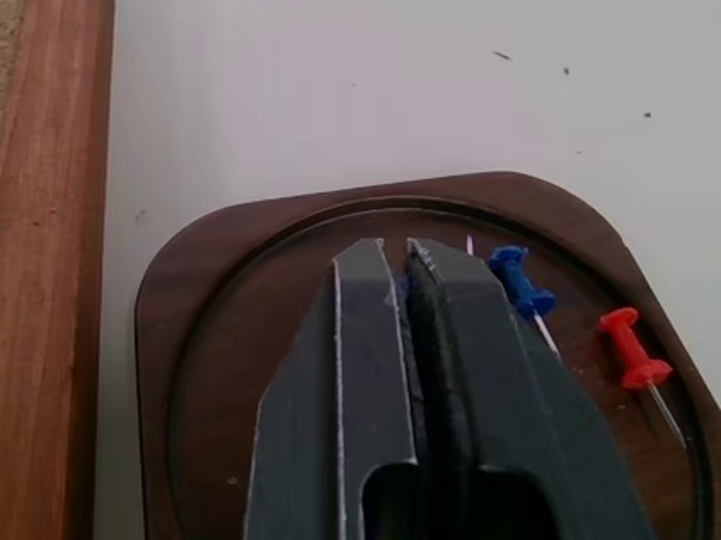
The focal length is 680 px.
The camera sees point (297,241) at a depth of 12.8 cm.
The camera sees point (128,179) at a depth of 14.0 cm.
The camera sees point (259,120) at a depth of 15.6 cm.
